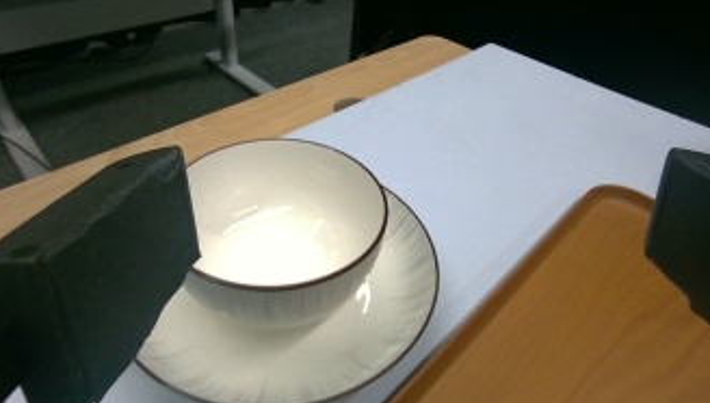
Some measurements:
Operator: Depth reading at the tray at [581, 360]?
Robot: About 264 millimetres from the camera.
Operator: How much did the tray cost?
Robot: The photo can't show that.
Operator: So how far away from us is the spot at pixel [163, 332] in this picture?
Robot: Approximately 251 millimetres.
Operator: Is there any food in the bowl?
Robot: No, it's empty.
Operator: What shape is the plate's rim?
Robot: The plate's rim is round.
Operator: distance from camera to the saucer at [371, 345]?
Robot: I'd say 256 millimetres.
